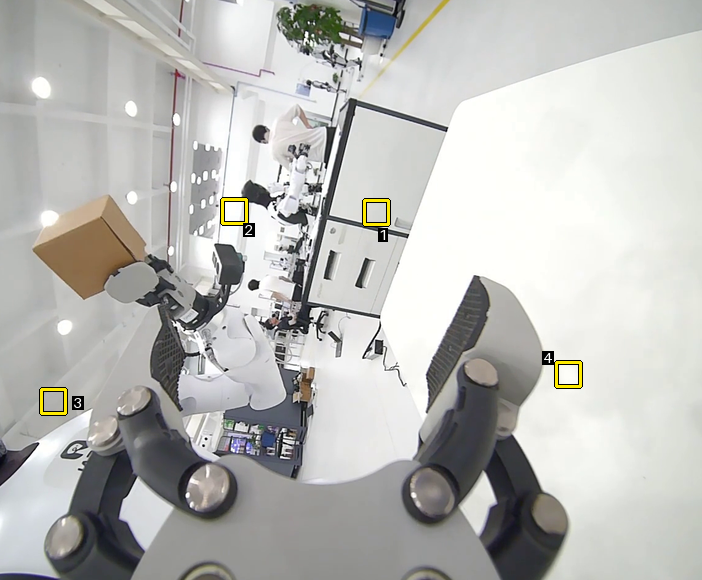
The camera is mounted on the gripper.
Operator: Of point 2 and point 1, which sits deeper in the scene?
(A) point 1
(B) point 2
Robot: (B)
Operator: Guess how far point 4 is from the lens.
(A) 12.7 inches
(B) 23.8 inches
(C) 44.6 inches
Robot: (A)
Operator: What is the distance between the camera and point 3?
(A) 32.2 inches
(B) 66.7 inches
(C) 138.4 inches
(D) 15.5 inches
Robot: (C)
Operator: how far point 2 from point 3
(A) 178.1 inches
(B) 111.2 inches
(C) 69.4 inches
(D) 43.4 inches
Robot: (A)
